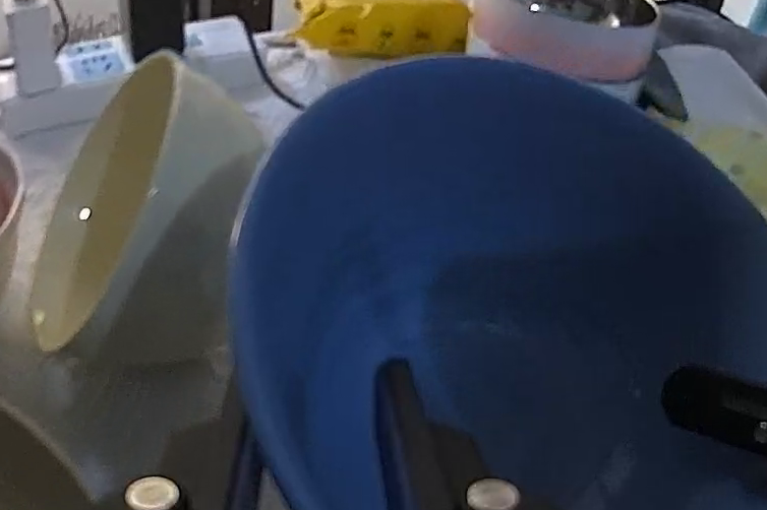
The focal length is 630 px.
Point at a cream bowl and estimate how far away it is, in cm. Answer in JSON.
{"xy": [131, 267], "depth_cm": 17.1}
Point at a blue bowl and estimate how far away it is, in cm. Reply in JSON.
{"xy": [482, 221], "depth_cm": 18.7}
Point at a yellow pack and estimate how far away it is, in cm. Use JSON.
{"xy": [352, 10], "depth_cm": 40.0}
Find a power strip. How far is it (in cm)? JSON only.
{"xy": [93, 70], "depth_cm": 38.7}
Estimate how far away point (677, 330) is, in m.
0.174
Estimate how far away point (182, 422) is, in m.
0.223
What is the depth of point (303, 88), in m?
0.426
